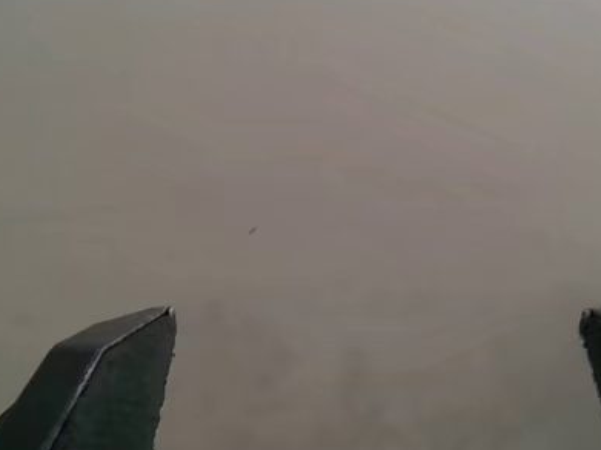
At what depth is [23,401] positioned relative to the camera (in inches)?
2.65

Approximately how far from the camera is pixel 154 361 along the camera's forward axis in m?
0.095

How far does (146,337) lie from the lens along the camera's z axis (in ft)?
0.302

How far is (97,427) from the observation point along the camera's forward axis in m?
0.071

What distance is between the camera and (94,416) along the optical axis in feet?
0.230

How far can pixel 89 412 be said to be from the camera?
0.069m

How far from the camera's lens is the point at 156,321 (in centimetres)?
9.7
